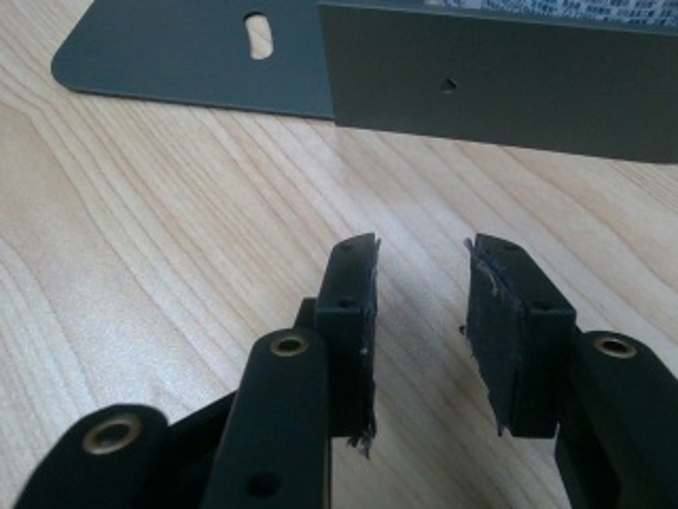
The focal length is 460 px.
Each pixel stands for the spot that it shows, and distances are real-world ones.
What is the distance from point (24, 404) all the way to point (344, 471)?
7.6cm

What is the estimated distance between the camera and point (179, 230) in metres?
0.130

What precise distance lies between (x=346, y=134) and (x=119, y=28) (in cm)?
9.7

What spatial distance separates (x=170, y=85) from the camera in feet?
0.507

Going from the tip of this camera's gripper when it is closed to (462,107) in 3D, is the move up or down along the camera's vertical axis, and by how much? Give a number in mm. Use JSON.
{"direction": "up", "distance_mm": 47}

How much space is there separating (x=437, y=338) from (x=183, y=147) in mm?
95

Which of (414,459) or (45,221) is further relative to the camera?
(45,221)

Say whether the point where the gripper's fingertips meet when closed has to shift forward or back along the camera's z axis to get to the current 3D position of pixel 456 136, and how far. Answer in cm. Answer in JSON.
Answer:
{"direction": "forward", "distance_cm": 2.3}

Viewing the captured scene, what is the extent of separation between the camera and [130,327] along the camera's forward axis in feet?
0.389

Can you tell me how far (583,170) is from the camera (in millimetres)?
126

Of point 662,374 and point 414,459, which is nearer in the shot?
point 662,374

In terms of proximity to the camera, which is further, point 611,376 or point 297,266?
point 297,266

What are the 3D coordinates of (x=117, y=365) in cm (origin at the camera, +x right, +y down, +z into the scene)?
(-5.2, 2.7, 11.4)

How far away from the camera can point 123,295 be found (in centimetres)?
12.3

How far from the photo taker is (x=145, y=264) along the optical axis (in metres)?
0.127

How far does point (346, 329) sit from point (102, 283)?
84 millimetres

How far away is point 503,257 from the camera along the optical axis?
0.082 meters

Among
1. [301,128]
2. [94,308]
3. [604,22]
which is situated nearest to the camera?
[604,22]

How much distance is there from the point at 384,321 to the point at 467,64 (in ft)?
0.218

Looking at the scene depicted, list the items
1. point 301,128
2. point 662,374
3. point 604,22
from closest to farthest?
1. point 662,374
2. point 604,22
3. point 301,128

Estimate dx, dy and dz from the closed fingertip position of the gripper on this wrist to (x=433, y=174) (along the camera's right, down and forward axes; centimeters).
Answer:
(0.9, -2.9, 1.9)

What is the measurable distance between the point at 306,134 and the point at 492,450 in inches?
3.96

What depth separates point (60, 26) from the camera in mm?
177

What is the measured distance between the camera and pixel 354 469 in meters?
0.098

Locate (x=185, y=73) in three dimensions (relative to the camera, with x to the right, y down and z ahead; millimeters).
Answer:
(-50, -60, 157)

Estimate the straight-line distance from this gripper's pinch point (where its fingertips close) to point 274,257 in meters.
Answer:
0.038

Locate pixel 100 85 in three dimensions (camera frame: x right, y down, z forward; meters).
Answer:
(-0.078, -0.055, 0.158)
